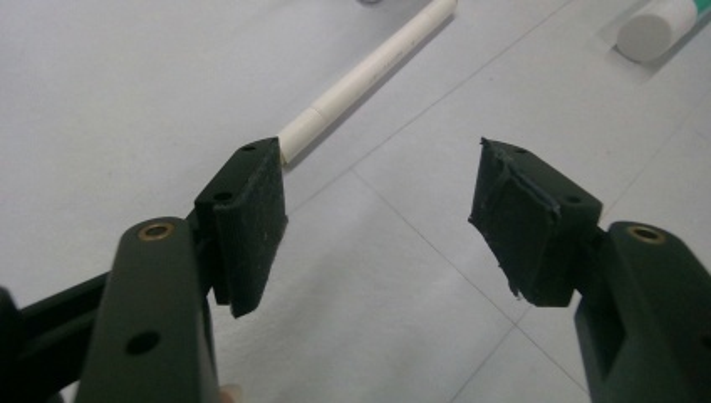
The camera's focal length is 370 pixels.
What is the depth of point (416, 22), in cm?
19.7
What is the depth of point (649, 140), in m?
0.178
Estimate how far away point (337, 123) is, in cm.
17.7
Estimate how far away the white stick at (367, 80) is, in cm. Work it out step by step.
Real size ≈ 1.3 cm
Endpoints: (356, 68), (374, 88)
Apparent size = √((374 - 356)² + (88 - 68)²) = 27 px
Distance = focal length × real size / apparent size = 370 × 1.3 / 27 = 17.8 cm
